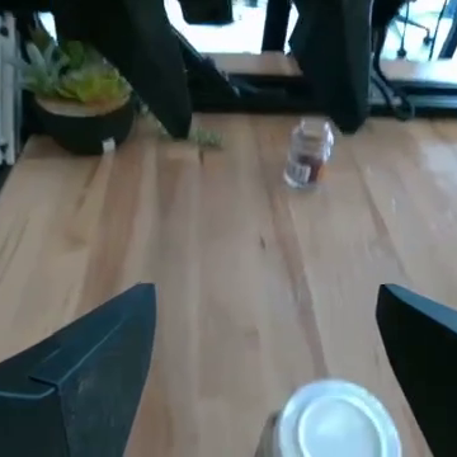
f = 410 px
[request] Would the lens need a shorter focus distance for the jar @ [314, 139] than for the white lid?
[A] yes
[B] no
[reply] B
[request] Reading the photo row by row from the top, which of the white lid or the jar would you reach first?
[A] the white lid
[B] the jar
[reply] B
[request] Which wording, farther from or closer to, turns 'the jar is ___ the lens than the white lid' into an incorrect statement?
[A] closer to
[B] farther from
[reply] A
